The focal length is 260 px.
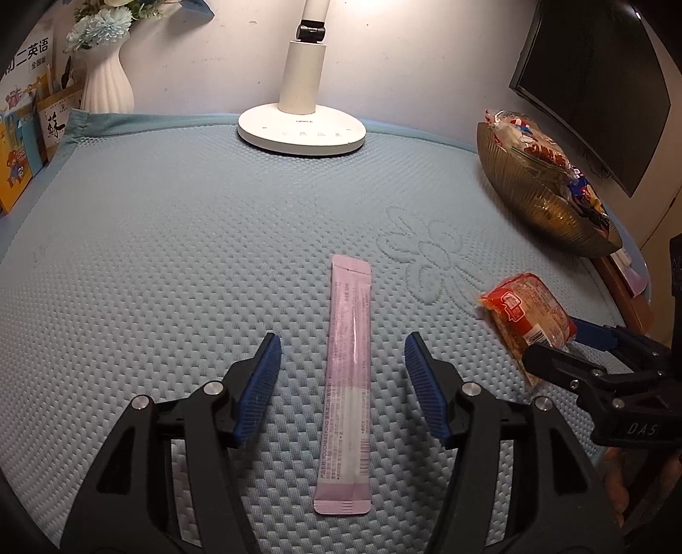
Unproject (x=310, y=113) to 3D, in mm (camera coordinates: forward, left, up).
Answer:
(296, 39, 210)

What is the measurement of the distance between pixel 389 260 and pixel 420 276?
2.4cm

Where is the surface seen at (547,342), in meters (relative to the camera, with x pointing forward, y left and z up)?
(0.122, -0.129, -0.043)

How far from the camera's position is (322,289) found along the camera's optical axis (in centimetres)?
15.0

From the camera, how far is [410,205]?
0.742 ft

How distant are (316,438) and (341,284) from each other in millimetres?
87

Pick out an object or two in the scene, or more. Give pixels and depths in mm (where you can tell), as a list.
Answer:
- dark monitor (592, 82)
- long pink stick sachet (347, 371): 121 mm

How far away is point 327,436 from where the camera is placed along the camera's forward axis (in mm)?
100

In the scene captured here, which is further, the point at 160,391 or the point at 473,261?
the point at 473,261

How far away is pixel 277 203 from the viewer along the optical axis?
0.630 ft

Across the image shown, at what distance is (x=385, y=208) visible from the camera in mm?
215

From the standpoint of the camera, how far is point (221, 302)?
131 mm

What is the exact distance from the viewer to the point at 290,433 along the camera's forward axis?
0.10 metres

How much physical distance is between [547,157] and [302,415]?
0.29m

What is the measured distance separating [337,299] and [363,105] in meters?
0.37

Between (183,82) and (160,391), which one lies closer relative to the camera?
(160,391)

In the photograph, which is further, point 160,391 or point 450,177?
point 450,177

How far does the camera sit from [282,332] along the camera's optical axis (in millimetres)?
129
